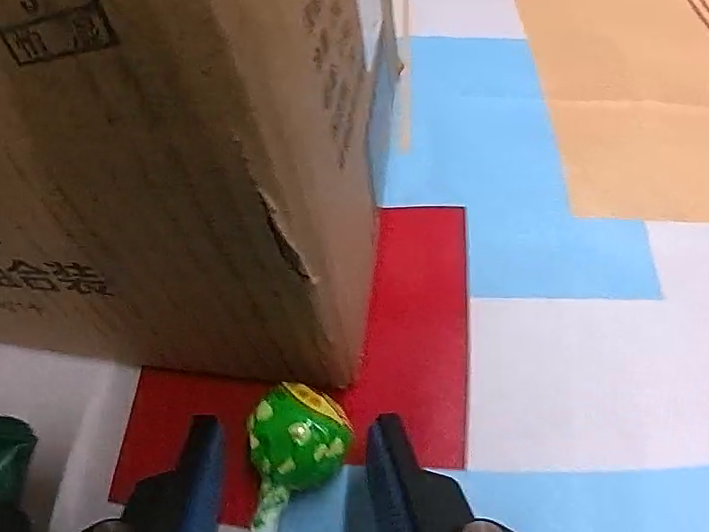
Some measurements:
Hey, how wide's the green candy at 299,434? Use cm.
2.3 centimeters
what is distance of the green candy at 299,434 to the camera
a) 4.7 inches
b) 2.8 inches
a
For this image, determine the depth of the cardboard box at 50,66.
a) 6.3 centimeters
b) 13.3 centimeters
a
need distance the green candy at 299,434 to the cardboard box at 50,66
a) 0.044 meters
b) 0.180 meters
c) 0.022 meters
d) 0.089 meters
d
